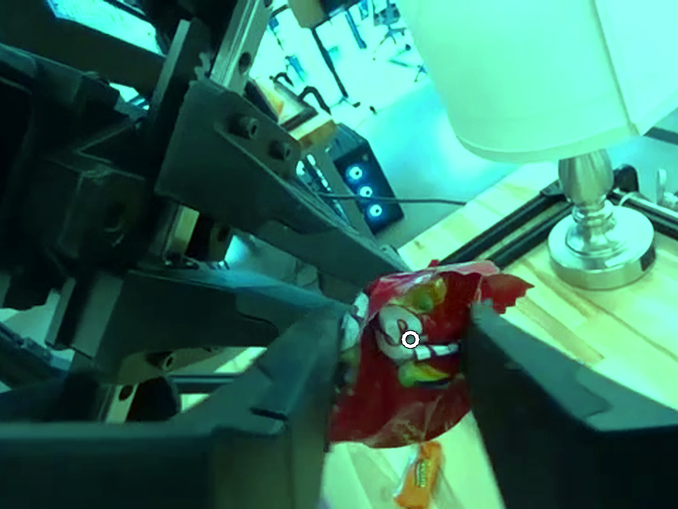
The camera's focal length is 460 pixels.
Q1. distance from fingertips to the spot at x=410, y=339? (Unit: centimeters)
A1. It measures 1.0 centimetres.

